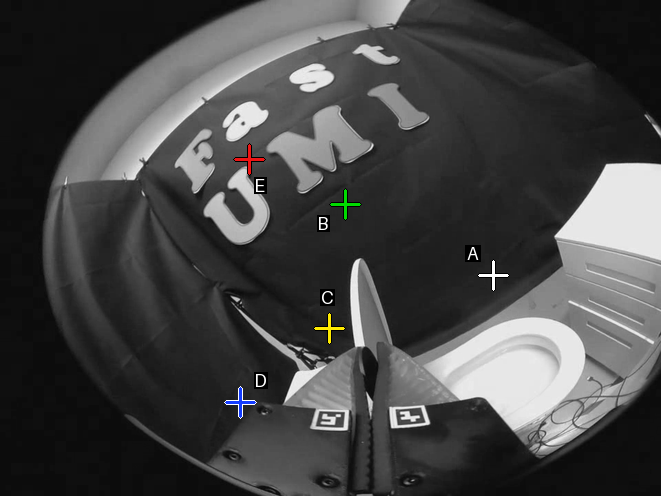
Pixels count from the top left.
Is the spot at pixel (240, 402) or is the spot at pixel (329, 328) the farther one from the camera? spot at pixel (329, 328)
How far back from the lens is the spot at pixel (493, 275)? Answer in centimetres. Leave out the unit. 102.4
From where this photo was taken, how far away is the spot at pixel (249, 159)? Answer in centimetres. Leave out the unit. 94.6
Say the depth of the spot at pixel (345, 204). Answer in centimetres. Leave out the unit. 97.8
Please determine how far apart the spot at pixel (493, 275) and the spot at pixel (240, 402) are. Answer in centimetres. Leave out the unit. 155.2
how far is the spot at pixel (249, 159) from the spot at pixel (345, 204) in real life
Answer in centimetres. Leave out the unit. 52.4
